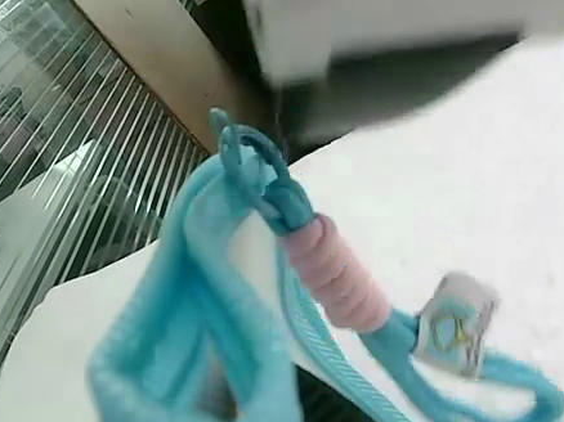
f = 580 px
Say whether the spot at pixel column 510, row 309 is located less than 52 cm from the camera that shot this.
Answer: Yes.
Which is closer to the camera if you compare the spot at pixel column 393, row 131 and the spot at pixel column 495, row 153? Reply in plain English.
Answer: Going with the spot at pixel column 495, row 153.
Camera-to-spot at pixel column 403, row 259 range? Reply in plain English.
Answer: The depth is 31.4 cm.
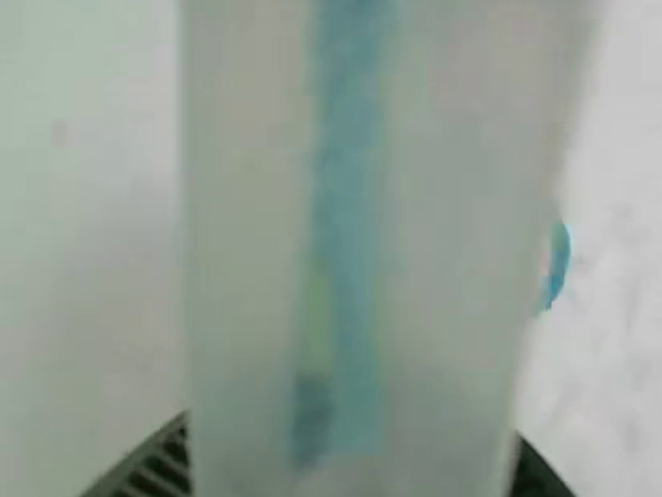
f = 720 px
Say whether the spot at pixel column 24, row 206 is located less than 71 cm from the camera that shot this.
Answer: Yes.
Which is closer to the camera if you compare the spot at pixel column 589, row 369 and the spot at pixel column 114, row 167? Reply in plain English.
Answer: Going with the spot at pixel column 589, row 369.
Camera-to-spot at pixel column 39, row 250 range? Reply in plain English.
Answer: The depth is 36.1 cm.
